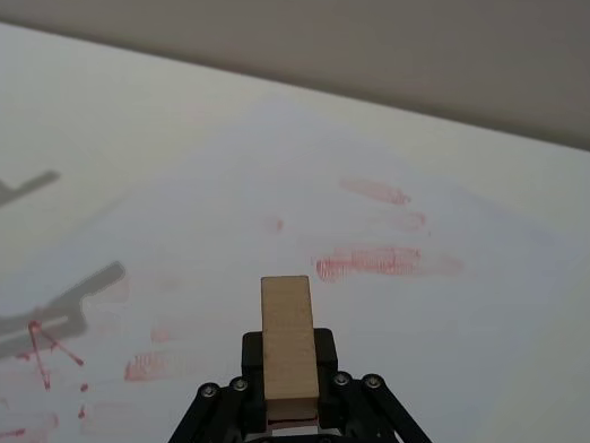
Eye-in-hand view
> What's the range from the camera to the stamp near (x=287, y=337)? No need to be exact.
about 6 in
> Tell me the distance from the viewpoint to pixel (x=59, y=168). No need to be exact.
about 10 in
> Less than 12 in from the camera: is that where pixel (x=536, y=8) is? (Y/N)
Y
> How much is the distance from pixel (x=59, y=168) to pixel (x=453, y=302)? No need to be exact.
about 9 in
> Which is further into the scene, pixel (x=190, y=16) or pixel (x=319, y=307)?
pixel (x=190, y=16)
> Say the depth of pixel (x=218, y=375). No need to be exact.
about 7 in
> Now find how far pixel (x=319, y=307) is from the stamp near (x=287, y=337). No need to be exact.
about 2 in
